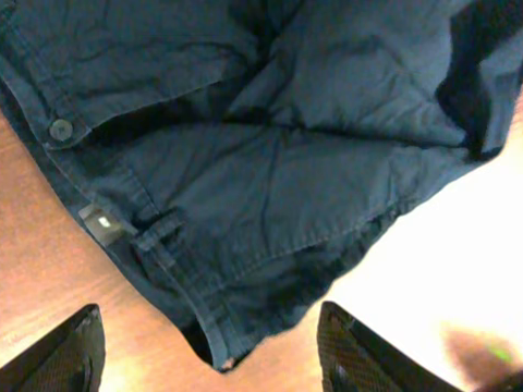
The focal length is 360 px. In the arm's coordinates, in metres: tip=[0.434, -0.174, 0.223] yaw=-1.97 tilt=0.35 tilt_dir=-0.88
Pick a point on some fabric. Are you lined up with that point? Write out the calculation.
Fabric: at (257, 124)
Where the gripper would land: (173, 207)
Offset right in the image ≈ 0.069 m
Offset up in the image ≈ 0.064 m
Image right, in the arm's axes = (cos(yaw), sin(yaw)) = (cos(-1.97), sin(-1.97)) = (-0.389, -0.921)
Image up, in the arm's axes = (-sin(yaw), cos(yaw)) = (0.921, -0.389)
Move = offset right × image right + offset up × image up = 0.069 × (-0.389, -0.921) + 0.064 × (0.921, -0.389) = (0.032, -0.088) m
New position = tip + move = (0.434, -0.174) + (0.032, -0.088) = (0.466, -0.262) m
Length of the move = √(0.032² + (-0.088)²) = 0.094 m
Lined up (within 0.02 m)? 0.094 ≥ 0.02, so no
